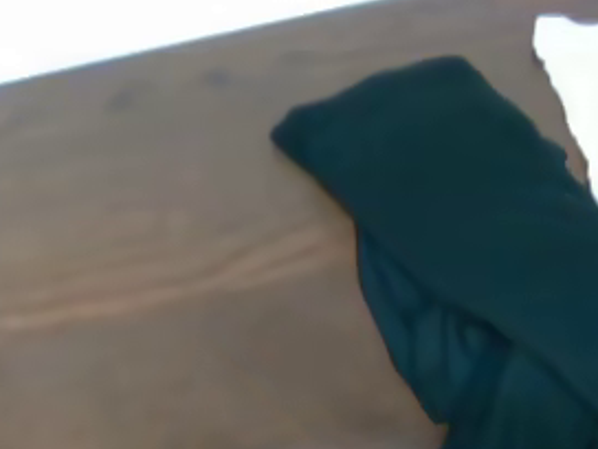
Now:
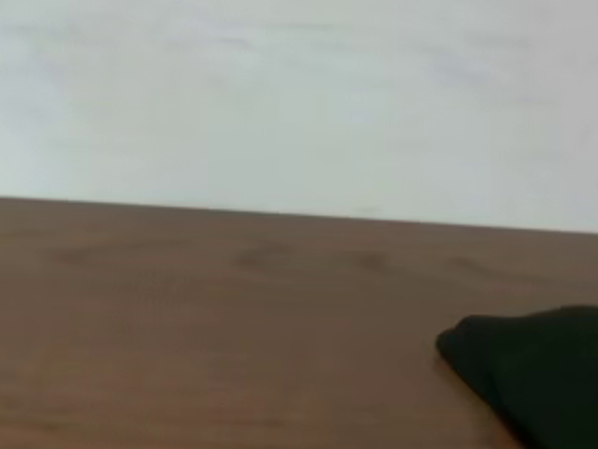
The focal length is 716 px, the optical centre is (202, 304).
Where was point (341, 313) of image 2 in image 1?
[197, 131]
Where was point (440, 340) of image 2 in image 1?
[274, 132]
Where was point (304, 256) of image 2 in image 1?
[160, 88]
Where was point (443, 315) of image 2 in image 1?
[274, 108]
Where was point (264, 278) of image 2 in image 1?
[132, 118]
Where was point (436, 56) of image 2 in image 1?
out of view
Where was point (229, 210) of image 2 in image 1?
[90, 61]
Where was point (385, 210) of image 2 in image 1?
[221, 23]
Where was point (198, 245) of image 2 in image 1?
[72, 103]
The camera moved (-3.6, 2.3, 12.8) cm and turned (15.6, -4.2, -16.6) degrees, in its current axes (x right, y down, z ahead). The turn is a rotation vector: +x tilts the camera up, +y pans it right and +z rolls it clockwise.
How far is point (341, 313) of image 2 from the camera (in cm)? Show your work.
In image 1: (197, 131)
Lens distortion: small
With the camera's turn undone = (197, 131) rotated by (-15.6, 4.2, 16.6) degrees = (269, 339)
Disparity in x = 269 - 341 = -72 px
Pixels from centre = 269 - 202 = 67 px
Depth = (focal length × move right - pixels from centre × move ahead) / disparity = (716 × (-3.6) - 67 × 12.8) / (-72) = (-2577.6 - 857.6) / (-72) = -3435.2 / (-72) = 47.7 cm
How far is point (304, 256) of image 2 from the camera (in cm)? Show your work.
In image 1: (160, 88)
Lens distortion: small
With the camera's turn undone = (160, 88) rotated by (-15.6, 4.2, 16.6) degrees = (246, 291)
Disparity in x = 246 - 304 = -58 px
Pixels from centre = 246 - 202 = 44 px
Depth = (focal length × move right - pixels from centre × move ahead) / disparity = (716 × (-3.6) - 44 × 12.8) / (-58) = (-2577.6 - 563.2) / (-58) = -3140.8 / (-58) = 54.2 cm
